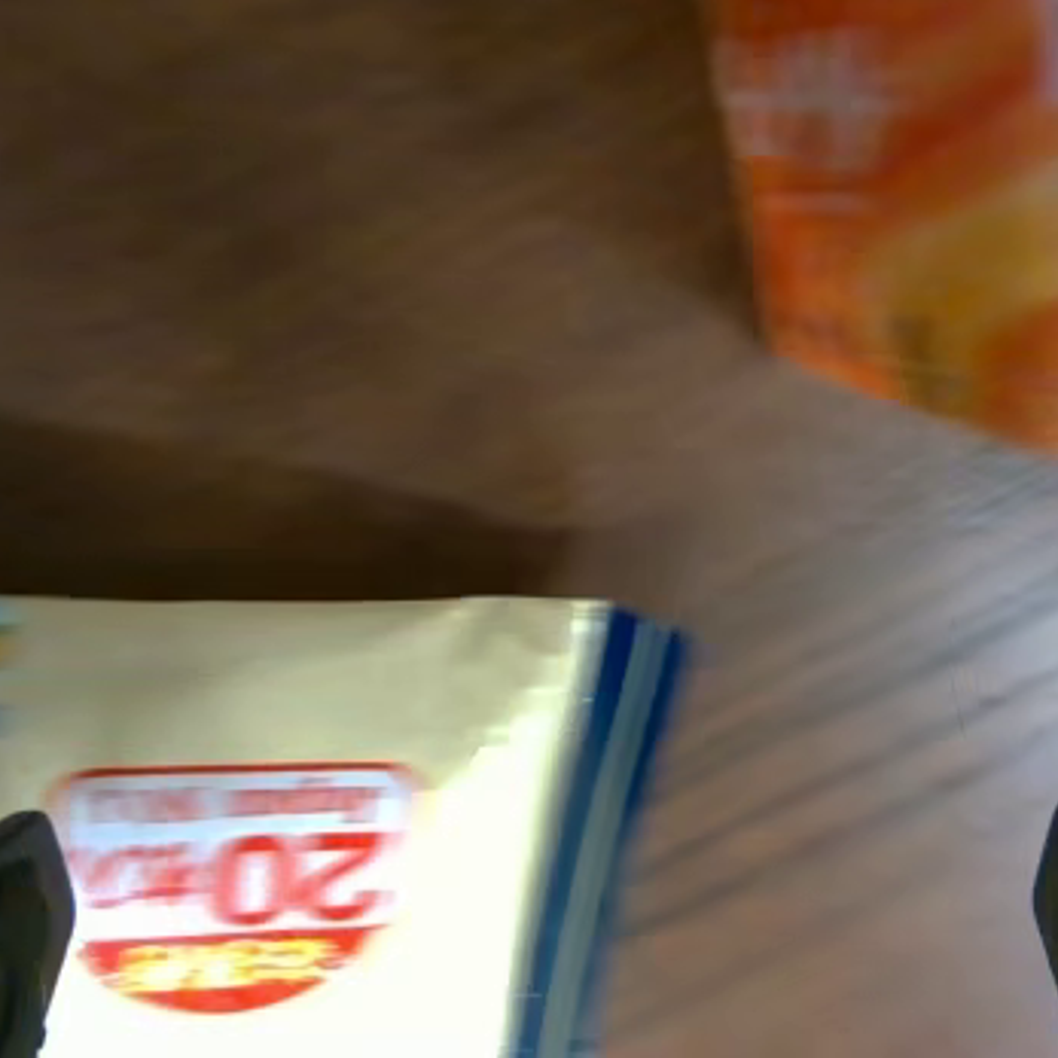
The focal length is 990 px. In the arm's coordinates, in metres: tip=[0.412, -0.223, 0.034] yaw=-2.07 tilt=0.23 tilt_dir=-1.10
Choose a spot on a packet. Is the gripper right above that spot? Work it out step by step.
Packet: at (336, 779)
Where the gripper would land: (522, 722)
Offset right in the picture ≈ -0.023 m
Offset up in the picture ≈ -0.002 m
Picture right, in the arm's axes = (cos(yaw), sin(yaw)) = (cos(-2.07), sin(-2.07)) = (-0.479, -0.878)
Picture up, in the arm's axes = (-sin(yaw), cos(yaw)) = (0.878, -0.479)
Move = offset right × picture right + offset up × picture up = -0.023 × (-0.479, -0.878) + (-0.002) × (0.878, -0.479) = (0.009, 0.021) m
New position = tip + move = (0.412, -0.223) + (0.009, 0.021) = (0.421, -0.202) m
Distance to move = √(0.009² + 0.021²) = 0.023 m
Lined up (within 0.02 m)? 0.023 ≥ 0.02, so no
